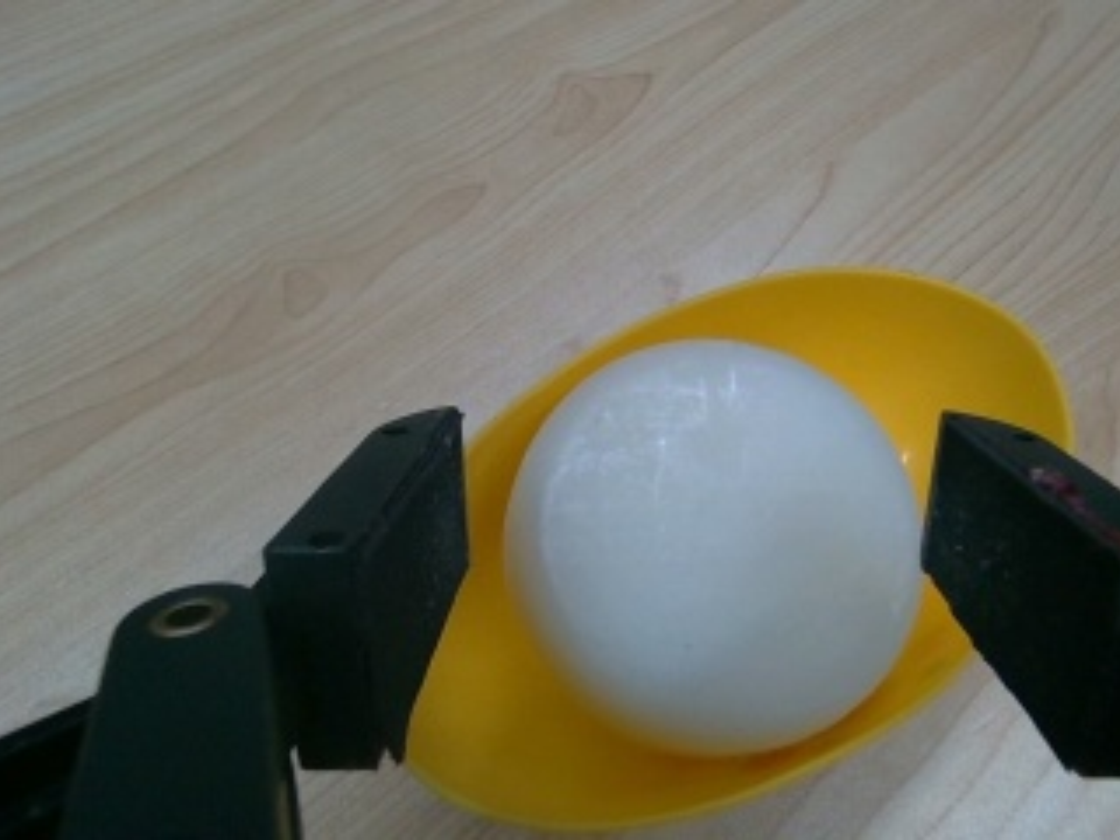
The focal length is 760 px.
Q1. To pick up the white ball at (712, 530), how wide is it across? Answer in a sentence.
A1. To grasp the white ball at (712, 530), the gripper must open about 6.2 centimetres.

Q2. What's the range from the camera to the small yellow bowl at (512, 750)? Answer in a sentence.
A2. From the viewpoint of this photo, the small yellow bowl at (512, 750) is 11.4 centimetres away.

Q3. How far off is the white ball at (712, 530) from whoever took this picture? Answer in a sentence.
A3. The white ball at (712, 530) appears at a camera distance of 11.0 centimetres.

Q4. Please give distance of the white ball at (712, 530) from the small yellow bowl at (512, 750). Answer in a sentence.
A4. Measured in 3D, the distance from the white ball at (712, 530) to the small yellow bowl at (512, 750) is 4.5 centimetres.

